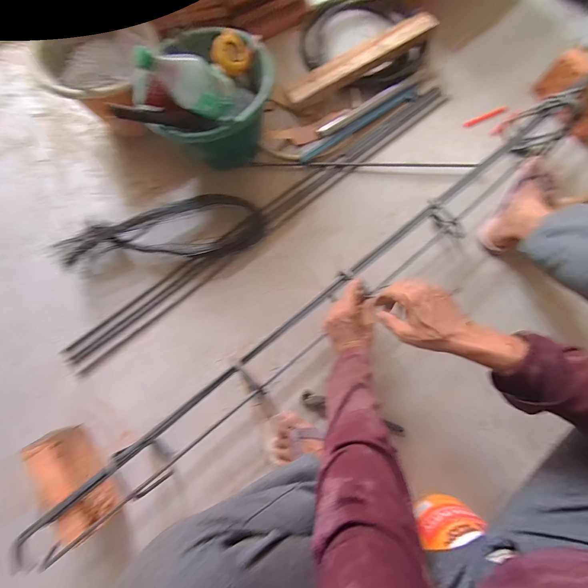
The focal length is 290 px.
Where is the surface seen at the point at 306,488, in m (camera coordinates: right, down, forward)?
(0.015, 0.236, 0.354)

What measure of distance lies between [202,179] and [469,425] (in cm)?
82.6

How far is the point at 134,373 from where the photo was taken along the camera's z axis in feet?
2.092

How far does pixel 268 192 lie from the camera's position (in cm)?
71.7

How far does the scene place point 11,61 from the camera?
83.8cm

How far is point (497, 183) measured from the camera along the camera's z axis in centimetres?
70.3

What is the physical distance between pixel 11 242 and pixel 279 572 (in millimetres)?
867

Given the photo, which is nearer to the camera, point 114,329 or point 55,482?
point 55,482

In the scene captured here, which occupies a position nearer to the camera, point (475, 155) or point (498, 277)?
point (498, 277)

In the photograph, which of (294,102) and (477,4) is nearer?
(294,102)

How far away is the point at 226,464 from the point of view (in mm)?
602

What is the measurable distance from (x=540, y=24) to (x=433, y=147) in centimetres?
50.9

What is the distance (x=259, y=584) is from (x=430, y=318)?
31.6cm

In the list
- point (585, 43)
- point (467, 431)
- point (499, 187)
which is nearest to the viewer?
point (467, 431)

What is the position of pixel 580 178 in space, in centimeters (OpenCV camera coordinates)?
(73.4, -29.7, 74.9)

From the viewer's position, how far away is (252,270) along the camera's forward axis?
696 mm

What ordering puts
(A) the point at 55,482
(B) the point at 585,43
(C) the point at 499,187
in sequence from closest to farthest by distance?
1. (A) the point at 55,482
2. (C) the point at 499,187
3. (B) the point at 585,43

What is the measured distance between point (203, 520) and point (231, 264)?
52.7 cm

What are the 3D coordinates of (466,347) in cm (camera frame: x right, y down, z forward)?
(20.9, 6.5, 35.3)

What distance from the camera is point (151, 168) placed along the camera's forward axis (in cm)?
75.6

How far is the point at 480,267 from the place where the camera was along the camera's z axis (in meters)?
0.678

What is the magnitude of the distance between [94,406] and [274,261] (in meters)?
0.515

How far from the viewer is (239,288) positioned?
26.99 inches
